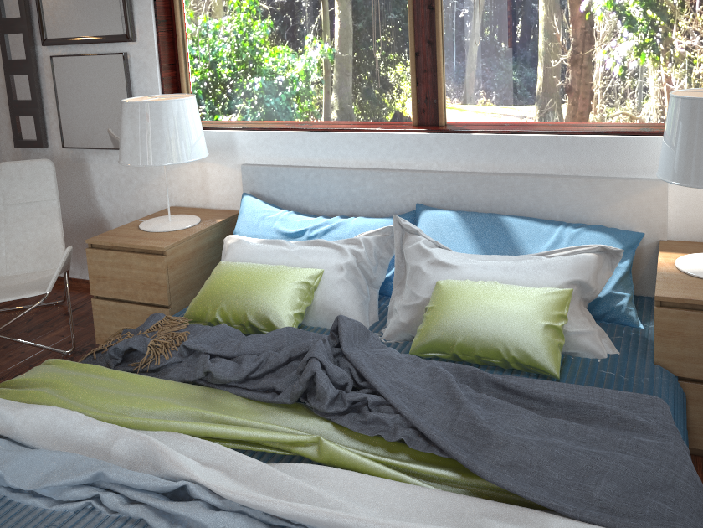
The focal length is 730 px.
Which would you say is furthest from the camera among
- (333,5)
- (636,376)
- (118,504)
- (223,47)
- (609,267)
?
(223,47)

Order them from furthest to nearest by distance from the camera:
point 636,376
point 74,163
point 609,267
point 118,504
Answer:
point 74,163, point 609,267, point 636,376, point 118,504

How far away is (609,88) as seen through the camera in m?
2.86

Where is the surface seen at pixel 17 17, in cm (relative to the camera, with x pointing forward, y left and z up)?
(376, 180, 132)

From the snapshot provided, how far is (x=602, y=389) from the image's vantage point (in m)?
2.01

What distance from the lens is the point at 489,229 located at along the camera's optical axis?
2883mm

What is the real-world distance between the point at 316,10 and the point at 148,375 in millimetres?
1811

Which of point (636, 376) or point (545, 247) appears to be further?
point (545, 247)

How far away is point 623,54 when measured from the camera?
9.17 ft

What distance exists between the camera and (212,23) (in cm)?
349

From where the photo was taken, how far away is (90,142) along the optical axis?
3.82 meters

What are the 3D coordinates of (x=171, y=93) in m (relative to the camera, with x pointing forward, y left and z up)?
(3.65, 0.92, 0.87)

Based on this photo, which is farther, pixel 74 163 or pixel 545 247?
pixel 74 163

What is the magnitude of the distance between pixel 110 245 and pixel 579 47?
2.13 metres

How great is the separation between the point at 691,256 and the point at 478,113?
1.02 metres

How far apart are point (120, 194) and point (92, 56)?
29.2 inches

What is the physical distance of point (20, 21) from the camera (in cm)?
374

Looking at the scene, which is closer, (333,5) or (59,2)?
(333,5)

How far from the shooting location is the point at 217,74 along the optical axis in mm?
3569

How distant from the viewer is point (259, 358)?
2195 millimetres

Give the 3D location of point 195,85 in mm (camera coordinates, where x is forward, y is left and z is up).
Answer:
(3642, 801, 910)

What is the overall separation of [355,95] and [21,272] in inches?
71.9

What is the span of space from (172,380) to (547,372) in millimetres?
1116
